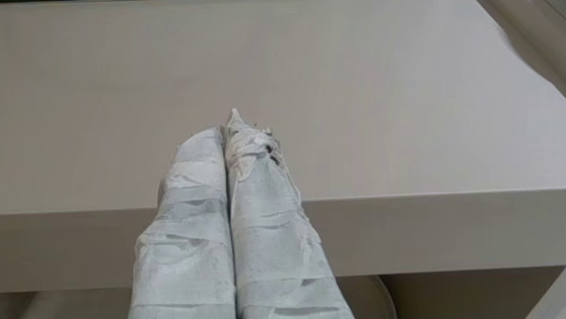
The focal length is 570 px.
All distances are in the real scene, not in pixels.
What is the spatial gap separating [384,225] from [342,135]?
0.218 ft

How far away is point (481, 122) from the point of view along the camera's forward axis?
0.418 metres

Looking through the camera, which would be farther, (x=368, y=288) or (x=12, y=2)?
(x=368, y=288)

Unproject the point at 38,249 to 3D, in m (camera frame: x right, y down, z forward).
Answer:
(-0.151, 0.056, 0.327)

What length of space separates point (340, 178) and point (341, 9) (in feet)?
0.707

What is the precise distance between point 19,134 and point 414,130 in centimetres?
26.8

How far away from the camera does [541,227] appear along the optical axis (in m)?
0.408

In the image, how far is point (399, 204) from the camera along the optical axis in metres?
0.359

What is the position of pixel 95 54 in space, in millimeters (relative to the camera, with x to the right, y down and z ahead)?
(-150, -85, 437)

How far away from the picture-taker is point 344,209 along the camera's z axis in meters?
0.351

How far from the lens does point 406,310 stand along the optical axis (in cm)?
71.7

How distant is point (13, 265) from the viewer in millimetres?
333

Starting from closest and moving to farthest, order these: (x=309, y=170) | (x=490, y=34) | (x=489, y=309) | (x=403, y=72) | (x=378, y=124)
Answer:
(x=309, y=170) → (x=378, y=124) → (x=403, y=72) → (x=490, y=34) → (x=489, y=309)

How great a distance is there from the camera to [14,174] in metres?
0.332

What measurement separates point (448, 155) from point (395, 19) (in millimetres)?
172

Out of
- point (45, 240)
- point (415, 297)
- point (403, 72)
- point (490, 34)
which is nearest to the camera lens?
point (45, 240)

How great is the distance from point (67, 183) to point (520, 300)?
389mm

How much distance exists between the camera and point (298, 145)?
0.379 m

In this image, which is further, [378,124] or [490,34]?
[490,34]

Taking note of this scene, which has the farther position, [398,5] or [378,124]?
[398,5]

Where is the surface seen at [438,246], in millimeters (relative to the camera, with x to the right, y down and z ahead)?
(101, 59, 400)

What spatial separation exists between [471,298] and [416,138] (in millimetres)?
250

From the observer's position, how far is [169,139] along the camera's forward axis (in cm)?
37.0
